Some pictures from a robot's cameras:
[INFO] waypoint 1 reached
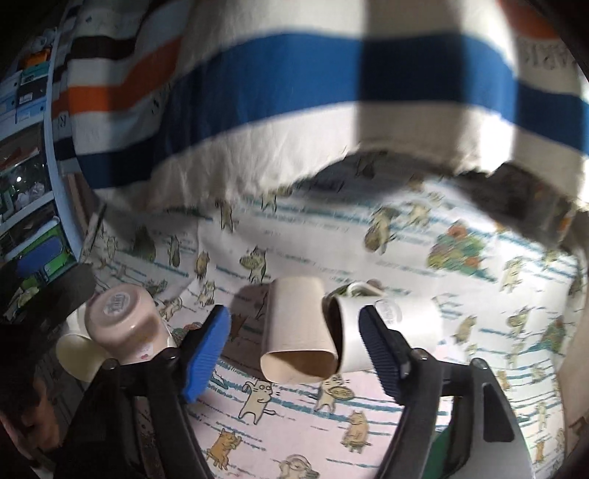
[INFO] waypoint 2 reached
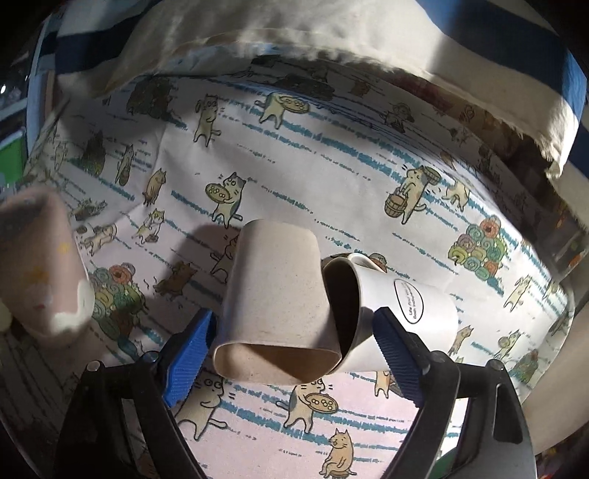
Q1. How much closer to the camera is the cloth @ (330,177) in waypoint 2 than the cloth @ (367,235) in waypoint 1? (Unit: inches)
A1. 2.5

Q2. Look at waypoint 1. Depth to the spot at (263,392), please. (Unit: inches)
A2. 7.8

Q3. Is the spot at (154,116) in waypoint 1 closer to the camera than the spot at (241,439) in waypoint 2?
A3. No

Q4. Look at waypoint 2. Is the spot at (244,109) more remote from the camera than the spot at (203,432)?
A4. Yes

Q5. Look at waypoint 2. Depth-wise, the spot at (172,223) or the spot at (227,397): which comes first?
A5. spot at (227,397)

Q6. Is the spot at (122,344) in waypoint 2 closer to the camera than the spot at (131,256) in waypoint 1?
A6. Yes

